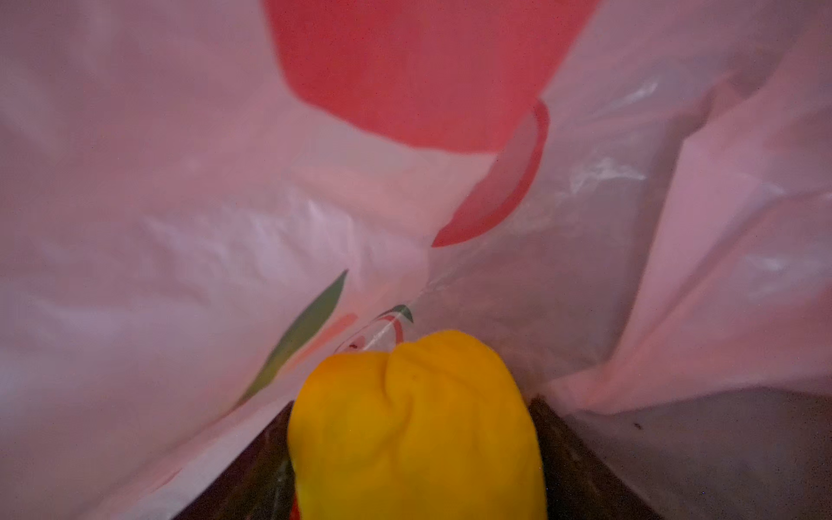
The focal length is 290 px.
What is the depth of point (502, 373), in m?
0.081
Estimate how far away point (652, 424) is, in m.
0.081
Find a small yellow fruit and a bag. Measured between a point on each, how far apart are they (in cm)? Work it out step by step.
Small yellow fruit: pixel (414, 439), depth ≈ 6.9 cm
Bag: pixel (657, 309), depth ≈ 8.5 cm
Gap in the image plane ≈ 7.5 cm
Depth gap = 8.5 − 6.9 = 1.6 cm
Total distance = √(gap in the image plane² + depth gap²) = √(7.5² + 1.6²) = 7.7 cm
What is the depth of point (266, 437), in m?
0.079
